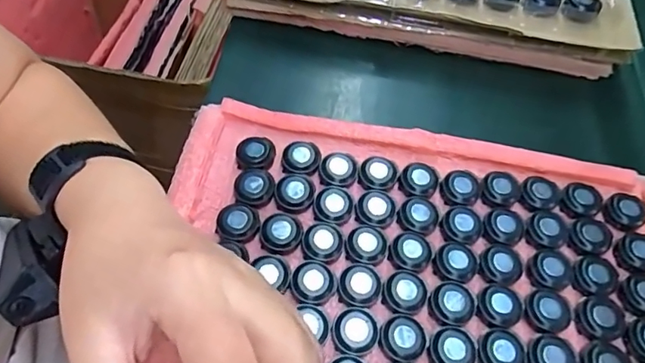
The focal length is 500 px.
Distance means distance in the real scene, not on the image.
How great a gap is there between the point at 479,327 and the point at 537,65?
11.01 inches

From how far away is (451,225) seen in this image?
0.374m

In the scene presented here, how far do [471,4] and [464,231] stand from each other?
0.222 m

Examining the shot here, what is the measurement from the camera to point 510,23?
46.3 cm

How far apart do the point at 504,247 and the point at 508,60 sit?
0.214m

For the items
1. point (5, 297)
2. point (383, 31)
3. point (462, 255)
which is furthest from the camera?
point (383, 31)

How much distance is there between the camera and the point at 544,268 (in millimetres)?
363

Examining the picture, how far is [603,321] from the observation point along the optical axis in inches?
13.66

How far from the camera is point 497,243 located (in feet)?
1.226

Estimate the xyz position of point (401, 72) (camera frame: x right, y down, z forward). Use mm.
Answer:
(80, -110, 509)

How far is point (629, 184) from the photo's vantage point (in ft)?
1.354

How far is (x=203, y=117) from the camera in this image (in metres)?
0.406

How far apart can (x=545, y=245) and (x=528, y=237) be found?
13 millimetres

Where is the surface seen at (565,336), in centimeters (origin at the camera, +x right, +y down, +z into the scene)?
(16.0, 10.2, 34.6)

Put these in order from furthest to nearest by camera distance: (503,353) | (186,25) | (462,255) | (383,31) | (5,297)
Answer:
(186,25)
(383,31)
(462,255)
(503,353)
(5,297)

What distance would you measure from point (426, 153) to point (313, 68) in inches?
5.81

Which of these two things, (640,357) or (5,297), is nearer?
(5,297)

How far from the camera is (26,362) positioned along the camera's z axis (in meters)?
0.314

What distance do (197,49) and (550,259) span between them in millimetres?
577

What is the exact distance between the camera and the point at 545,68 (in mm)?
500

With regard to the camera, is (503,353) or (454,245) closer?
(503,353)

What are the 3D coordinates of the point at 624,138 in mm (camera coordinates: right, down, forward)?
(286, -42, 490)

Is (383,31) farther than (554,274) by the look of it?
Yes
